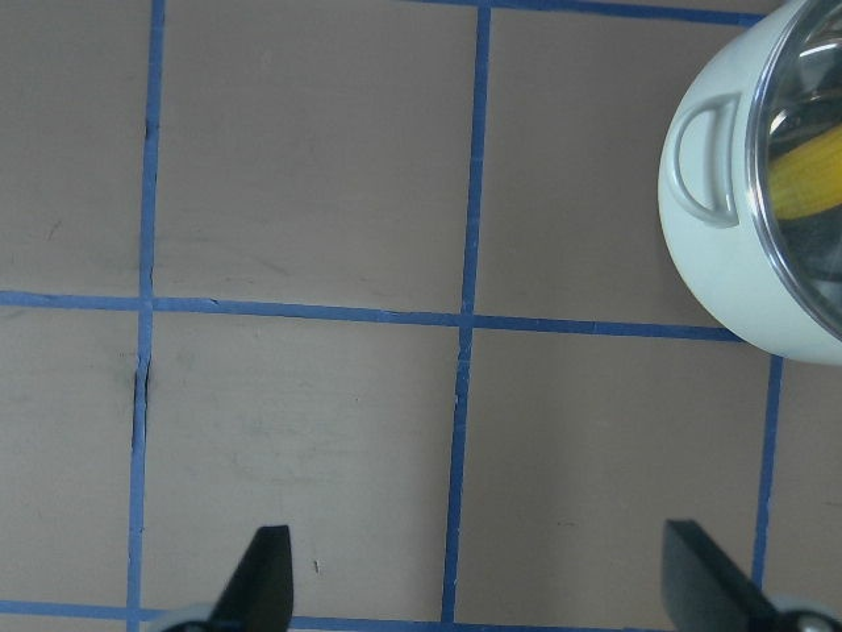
1. Estimate the left/right move needed to align the gripper with the corn. In centimetres, please. A rough figure will do.
23 cm right
2. Which way is the lid from the fingertips, left or right, and how far, in centimetres? A rough figure will do.
23 cm right
3. What is the depth gap between the gripper fingertips and the corn, along the approach direction only, in centimetres? A rough figure will do.
24 cm
